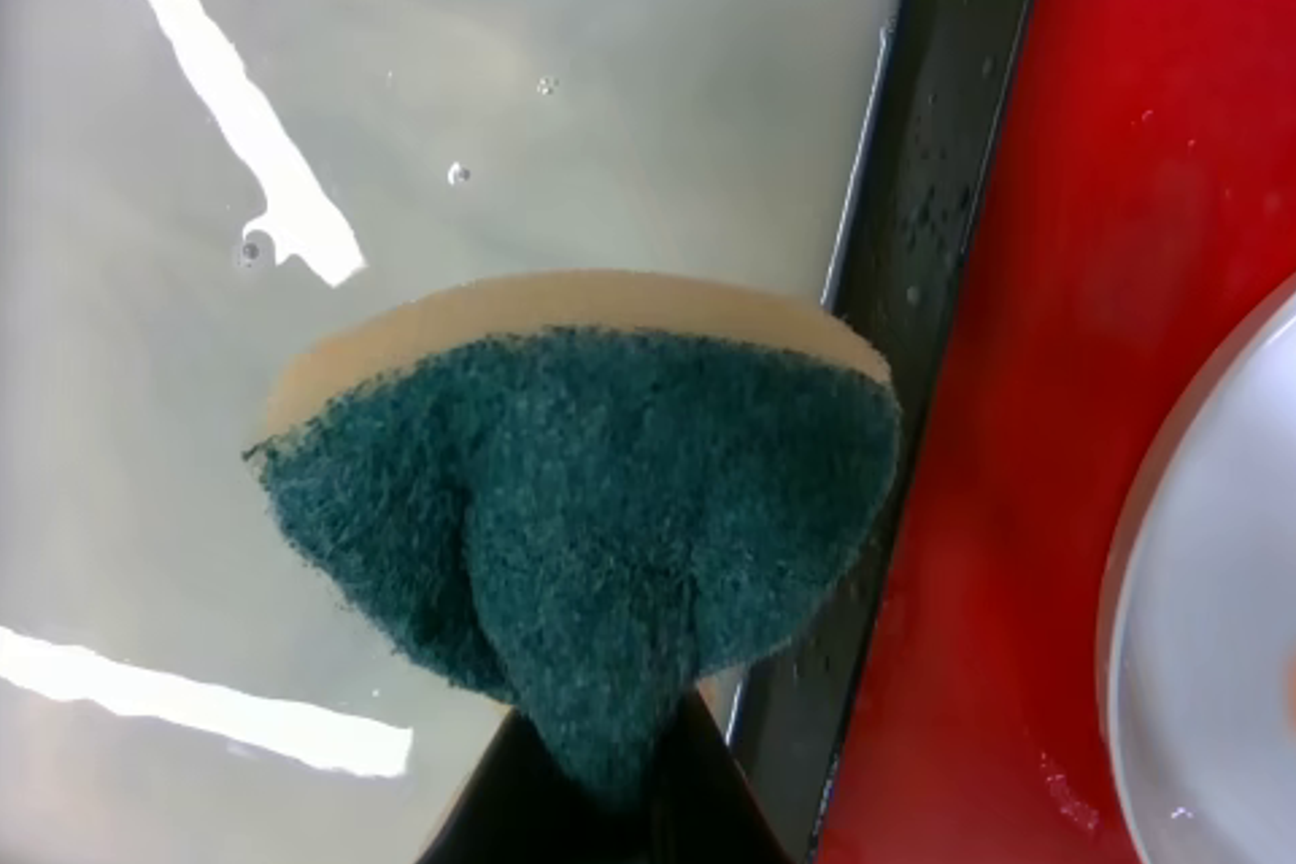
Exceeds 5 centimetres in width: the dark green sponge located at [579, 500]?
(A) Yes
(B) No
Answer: (B) No
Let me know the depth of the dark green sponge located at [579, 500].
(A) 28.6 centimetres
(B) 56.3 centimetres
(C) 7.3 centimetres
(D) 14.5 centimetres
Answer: (C) 7.3 centimetres
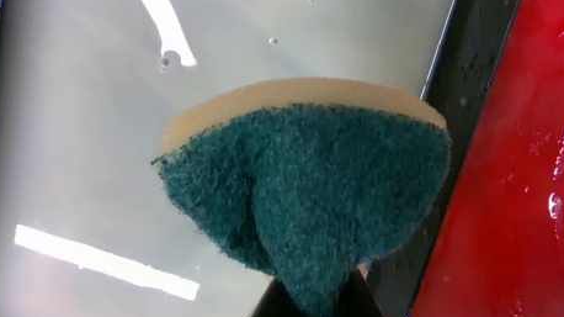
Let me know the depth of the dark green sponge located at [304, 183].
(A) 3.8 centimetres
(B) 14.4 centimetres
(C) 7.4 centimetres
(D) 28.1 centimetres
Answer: (C) 7.4 centimetres
